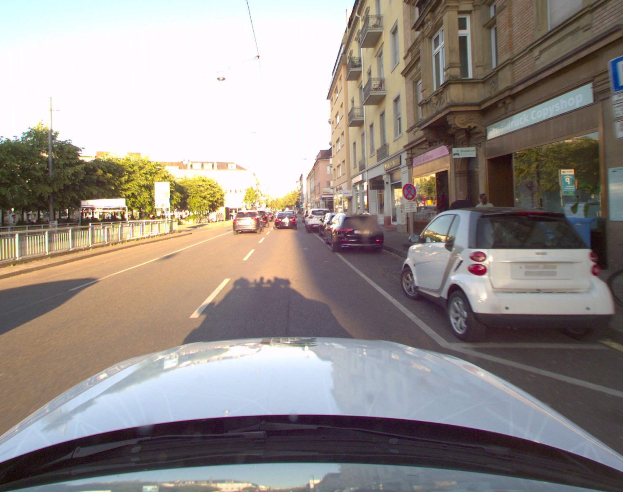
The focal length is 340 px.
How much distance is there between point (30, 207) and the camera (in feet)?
75.7

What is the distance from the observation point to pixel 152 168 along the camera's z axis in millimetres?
35695

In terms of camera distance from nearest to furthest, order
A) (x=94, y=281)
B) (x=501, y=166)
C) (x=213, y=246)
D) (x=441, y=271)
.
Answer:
1. (x=441, y=271)
2. (x=94, y=281)
3. (x=501, y=166)
4. (x=213, y=246)

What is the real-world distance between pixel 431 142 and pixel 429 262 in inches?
362

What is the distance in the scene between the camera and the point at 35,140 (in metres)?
23.6

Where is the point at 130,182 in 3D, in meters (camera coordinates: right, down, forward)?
(-18.57, -6.38, 32.76)

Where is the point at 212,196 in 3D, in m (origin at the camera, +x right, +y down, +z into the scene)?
(-15.65, -7.72, 51.89)

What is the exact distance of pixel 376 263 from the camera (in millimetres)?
10047

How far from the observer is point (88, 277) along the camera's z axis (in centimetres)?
845

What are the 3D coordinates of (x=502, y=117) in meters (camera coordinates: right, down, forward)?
(5.43, -3.67, 9.86)

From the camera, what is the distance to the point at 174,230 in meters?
25.9

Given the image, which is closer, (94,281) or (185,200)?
(94,281)

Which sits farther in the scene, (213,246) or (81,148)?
(81,148)

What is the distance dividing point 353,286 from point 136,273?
5786mm

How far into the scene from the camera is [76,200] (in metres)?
26.4

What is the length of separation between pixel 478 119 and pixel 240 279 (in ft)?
29.0

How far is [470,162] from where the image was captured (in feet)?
40.7

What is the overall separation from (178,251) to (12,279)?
579 centimetres

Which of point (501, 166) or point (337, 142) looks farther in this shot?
point (337, 142)

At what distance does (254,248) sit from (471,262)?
10.7 meters

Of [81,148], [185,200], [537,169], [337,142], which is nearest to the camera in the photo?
[537,169]

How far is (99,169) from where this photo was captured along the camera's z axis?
28.6m

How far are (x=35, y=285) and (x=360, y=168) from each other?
80.3 ft
